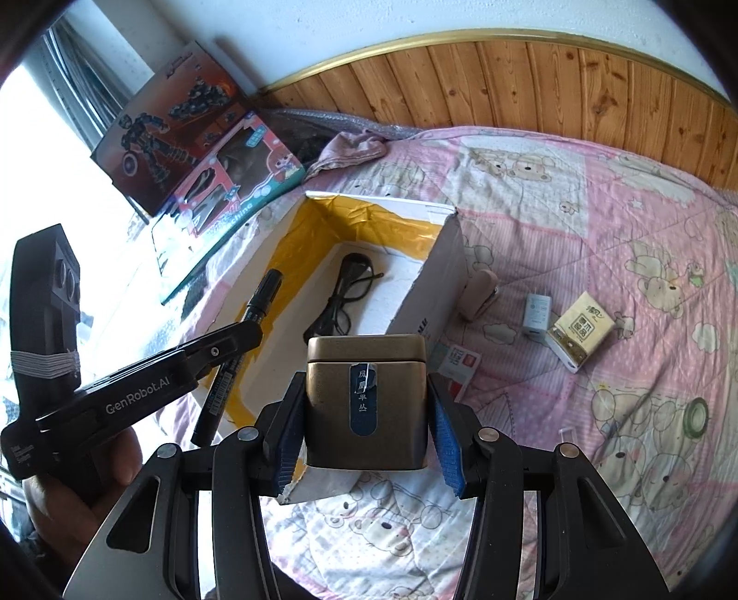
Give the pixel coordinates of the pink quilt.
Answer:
[600,194]

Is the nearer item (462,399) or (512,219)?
(462,399)

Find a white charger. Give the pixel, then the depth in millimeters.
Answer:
[538, 312], 274 millimeters

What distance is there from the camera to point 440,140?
517 millimetres

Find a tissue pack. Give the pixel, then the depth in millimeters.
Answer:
[584, 326], 236 millimeters

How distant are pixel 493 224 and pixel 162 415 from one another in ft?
2.357

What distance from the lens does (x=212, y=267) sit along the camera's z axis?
57.1 cm

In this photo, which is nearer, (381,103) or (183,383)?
(183,383)

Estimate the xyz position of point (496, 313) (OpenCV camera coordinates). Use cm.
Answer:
(15.6, 0.8, 31.3)

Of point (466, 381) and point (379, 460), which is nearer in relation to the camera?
point (379, 460)

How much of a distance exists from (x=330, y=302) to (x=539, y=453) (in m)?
0.347

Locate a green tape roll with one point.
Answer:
(697,413)

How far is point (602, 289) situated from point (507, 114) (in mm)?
381

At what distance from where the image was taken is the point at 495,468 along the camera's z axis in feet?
0.201

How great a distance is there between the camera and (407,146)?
55.2cm

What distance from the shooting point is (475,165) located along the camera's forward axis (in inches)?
17.42

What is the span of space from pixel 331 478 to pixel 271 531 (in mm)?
175

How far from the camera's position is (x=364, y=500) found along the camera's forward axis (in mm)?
266

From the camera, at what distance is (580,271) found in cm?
28.5

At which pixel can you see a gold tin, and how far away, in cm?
(367, 397), 10.1 cm

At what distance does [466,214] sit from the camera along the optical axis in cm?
40.2

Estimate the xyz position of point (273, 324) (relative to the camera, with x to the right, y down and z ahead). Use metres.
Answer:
(-0.138, 0.028, 0.412)

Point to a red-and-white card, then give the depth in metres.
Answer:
(457, 367), 0.289 metres
